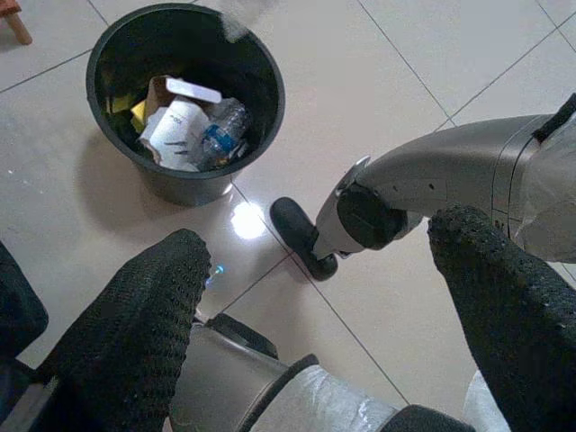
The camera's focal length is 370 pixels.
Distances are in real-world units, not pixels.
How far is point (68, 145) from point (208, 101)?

28.0 cm.

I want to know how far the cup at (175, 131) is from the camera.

56.0 cm.

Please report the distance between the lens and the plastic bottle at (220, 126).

58.6 cm.

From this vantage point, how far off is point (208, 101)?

58.7 cm.

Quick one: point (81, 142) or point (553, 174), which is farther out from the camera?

Point (81, 142).

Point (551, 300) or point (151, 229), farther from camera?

Point (151, 229).

